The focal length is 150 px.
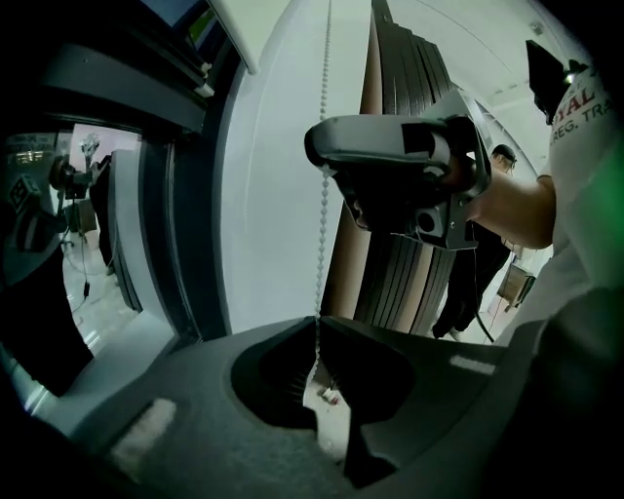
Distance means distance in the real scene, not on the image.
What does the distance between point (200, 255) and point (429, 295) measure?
79.2 centimetres

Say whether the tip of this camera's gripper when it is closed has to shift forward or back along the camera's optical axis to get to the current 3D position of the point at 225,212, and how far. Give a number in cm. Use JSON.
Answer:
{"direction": "forward", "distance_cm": 15.5}

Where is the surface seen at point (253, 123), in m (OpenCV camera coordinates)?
(-0.110, -0.231, 0.213)

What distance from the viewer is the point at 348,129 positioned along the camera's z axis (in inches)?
2.92

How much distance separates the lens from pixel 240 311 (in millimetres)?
344

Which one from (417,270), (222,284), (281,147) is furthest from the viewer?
(417,270)

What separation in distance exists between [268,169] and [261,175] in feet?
0.059

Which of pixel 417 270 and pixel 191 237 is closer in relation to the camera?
pixel 191 237

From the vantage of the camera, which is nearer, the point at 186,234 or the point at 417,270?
the point at 186,234

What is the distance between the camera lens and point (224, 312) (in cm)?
32.6

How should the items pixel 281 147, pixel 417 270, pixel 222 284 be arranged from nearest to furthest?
pixel 281 147 < pixel 222 284 < pixel 417 270

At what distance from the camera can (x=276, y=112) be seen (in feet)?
0.682

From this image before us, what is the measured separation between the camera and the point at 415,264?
463mm

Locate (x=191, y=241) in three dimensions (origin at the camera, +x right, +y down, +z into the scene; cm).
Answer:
(-26.2, -1.4, 26.3)

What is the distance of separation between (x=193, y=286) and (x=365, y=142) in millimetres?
432

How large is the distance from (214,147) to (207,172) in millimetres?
48

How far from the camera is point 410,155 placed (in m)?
0.078

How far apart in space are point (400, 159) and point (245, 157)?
0.264 metres

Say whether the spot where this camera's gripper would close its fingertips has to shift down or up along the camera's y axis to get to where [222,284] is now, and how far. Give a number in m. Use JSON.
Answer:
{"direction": "down", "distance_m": 0.031}

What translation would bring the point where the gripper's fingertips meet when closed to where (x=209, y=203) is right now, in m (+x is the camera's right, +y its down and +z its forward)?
(-0.204, -0.137, 0.126)

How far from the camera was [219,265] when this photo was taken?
28.8 cm

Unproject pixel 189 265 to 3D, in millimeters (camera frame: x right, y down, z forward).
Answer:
(-289, 42, 283)

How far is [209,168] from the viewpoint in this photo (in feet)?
0.705

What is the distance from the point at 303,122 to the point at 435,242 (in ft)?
0.916

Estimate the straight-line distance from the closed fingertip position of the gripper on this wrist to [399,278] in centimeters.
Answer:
47.9

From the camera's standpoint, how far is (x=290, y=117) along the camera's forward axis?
213mm
